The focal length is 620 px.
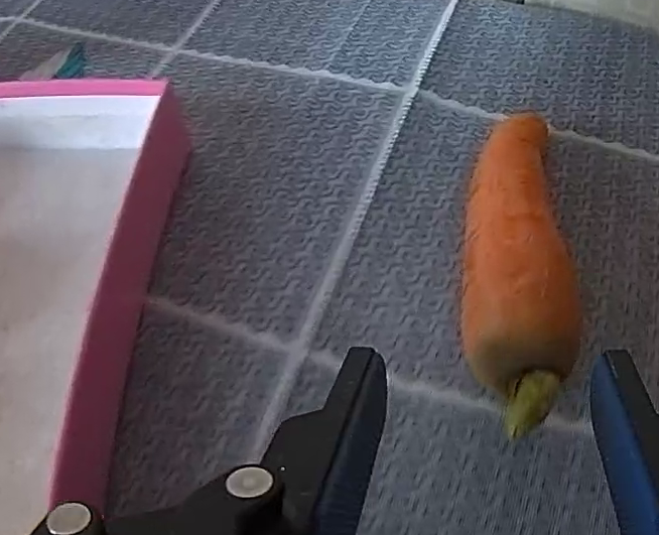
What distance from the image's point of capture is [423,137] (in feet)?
0.673

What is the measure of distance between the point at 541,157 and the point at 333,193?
66mm

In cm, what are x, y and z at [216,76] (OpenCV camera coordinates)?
(-4.7, -7.3, 23.4)

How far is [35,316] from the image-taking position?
7.05 inches

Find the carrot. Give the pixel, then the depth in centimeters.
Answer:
(519, 266), 14.5 centimeters

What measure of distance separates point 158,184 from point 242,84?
0.218ft

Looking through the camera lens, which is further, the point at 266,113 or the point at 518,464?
the point at 266,113

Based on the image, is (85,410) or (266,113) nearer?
(85,410)

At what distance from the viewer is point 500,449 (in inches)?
5.78

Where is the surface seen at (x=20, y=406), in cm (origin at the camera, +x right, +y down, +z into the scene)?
(-9.2, 4.1, 16.3)

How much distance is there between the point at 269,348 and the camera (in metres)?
0.168

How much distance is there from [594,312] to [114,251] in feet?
0.435

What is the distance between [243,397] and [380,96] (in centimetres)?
11.8

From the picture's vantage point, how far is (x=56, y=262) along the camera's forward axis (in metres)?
0.189

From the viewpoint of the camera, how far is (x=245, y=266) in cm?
18.3

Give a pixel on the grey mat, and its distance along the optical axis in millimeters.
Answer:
(309, 125), 212 millimeters

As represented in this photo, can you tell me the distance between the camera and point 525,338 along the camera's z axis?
136mm

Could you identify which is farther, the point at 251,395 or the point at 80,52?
the point at 80,52

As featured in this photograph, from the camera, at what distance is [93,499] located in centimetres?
14.0

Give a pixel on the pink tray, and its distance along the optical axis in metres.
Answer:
(143,206), 0.173 metres
